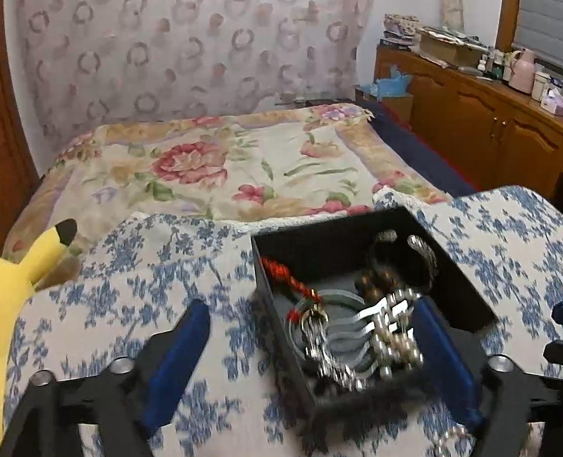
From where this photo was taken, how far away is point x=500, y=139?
Somewhere near 1156 millimeters.

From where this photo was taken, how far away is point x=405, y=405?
Somewhere near 172 millimeters.

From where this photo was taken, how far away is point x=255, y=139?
Somewhere near 1110 millimeters.

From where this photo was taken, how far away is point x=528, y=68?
Somewhere near 1045 millimeters.

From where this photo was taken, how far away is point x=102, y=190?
Somewhere near 839 millimeters.

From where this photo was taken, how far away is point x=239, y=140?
Somewhere near 1106 millimeters.

